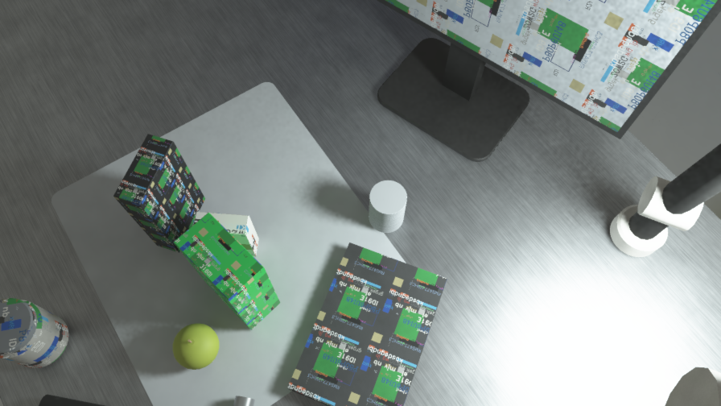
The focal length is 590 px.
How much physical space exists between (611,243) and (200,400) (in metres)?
0.640

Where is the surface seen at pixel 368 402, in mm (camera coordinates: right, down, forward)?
(10, 264, 784)

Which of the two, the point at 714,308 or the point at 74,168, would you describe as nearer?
the point at 714,308

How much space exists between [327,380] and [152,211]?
0.322 meters

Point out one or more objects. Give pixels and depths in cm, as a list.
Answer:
- box (160, 192): 77.4 cm
- cylinder (387, 206): 84.4 cm
- monitor (543, 54): 79.2 cm

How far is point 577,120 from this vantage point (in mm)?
991

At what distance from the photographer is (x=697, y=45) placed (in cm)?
197.0

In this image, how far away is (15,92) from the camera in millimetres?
1011

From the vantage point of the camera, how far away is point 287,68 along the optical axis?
3.389ft

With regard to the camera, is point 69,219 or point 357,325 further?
point 69,219

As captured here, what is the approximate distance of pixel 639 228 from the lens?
2.785ft

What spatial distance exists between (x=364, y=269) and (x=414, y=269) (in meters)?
0.073

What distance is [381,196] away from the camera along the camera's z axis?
0.851m

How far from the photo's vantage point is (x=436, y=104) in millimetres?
991

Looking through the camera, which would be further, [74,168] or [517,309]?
[74,168]

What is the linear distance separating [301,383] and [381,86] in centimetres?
50.1

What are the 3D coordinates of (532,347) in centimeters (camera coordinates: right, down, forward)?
(24.2, 20.4, 83.4)

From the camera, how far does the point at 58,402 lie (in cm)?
77.9
